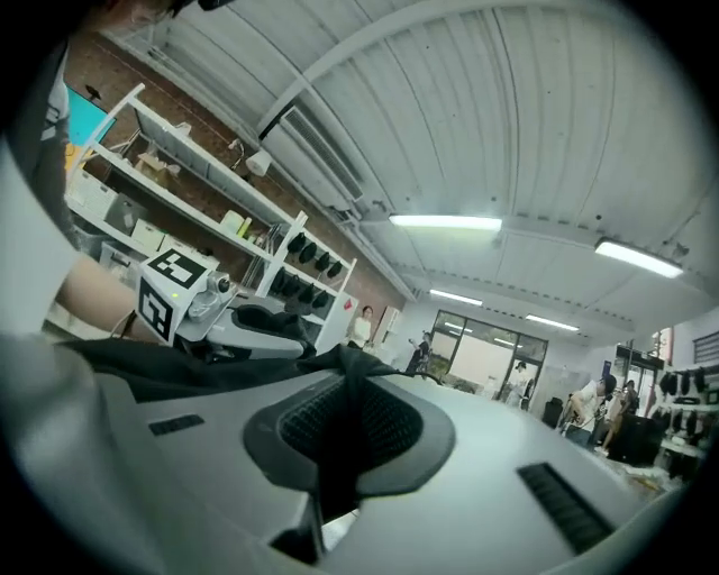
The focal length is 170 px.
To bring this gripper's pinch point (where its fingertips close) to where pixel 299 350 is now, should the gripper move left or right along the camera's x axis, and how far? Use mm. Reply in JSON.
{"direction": "left", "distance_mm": 57}

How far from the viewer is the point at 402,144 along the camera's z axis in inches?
54.98

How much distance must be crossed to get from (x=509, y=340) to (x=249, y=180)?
687.3 cm

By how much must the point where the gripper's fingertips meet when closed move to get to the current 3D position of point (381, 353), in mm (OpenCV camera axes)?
(621, 1691, 4060)

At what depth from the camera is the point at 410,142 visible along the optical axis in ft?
4.38

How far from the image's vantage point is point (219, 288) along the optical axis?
0.16 m

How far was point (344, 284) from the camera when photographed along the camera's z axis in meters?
2.44

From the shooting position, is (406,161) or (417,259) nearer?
(406,161)

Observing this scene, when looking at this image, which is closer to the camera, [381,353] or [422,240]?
[422,240]

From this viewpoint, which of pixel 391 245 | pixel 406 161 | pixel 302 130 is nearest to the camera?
pixel 302 130

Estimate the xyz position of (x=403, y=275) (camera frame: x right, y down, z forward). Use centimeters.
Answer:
(126.8, -26.5, 454.5)

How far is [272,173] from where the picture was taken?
6.295 feet

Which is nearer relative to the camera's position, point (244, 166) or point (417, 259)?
point (244, 166)

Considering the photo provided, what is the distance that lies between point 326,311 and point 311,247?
0.98 metres

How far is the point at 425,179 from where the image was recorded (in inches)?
66.75

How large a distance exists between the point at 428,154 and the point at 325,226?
194.3cm

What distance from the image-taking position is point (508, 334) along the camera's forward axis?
4.16 meters

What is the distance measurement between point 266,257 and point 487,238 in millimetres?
2841

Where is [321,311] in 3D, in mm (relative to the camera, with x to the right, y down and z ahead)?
(-507, 374, 2372)

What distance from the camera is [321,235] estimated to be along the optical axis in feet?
9.23

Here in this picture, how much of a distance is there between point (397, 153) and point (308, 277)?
5.677ft

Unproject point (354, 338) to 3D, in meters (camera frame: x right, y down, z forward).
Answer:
(-0.054, 0.950, 2.949)

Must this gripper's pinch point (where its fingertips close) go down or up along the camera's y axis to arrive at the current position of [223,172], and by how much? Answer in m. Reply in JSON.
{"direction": "up", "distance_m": 1.006}

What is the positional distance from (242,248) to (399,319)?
483.2 centimetres

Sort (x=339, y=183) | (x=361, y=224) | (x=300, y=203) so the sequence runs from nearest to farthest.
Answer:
(x=339, y=183), (x=300, y=203), (x=361, y=224)

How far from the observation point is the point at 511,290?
2.84 m

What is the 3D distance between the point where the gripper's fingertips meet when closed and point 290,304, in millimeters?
1795
